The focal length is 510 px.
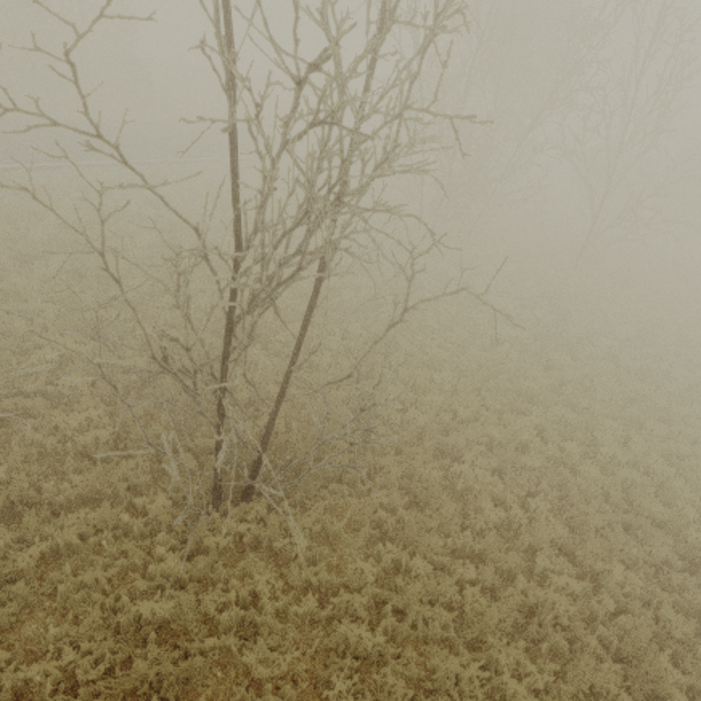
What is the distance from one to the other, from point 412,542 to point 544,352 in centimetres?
984

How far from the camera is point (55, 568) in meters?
7.46

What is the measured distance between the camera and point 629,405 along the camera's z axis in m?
15.0

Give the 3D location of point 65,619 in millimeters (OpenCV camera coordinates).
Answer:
(-3815, 3637, 6859)

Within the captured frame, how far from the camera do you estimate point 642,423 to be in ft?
44.0

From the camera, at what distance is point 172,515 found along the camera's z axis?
839 cm

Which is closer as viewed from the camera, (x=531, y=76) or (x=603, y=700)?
(x=603, y=700)

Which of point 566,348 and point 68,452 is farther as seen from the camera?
point 566,348

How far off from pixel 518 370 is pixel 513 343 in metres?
1.31

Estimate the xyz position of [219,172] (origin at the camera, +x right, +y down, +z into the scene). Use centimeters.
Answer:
(-606, -819, 2496)

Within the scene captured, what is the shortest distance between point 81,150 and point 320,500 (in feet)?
71.7

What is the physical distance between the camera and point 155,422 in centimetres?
1048

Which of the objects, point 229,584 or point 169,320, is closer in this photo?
point 229,584

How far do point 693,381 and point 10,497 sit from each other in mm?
19077

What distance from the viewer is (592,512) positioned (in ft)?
32.3

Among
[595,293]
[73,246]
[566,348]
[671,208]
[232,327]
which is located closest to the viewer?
[232,327]

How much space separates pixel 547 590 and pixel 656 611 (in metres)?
1.87

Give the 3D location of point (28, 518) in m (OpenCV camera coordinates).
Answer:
(-4.59, 2.43, 7.43)

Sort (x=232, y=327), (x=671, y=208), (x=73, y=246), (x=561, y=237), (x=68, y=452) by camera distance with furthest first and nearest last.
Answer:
(x=671, y=208) > (x=561, y=237) > (x=73, y=246) > (x=68, y=452) > (x=232, y=327)

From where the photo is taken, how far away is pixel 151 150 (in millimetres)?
26337

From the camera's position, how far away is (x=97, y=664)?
253 inches

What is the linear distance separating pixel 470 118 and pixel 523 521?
7.35 meters
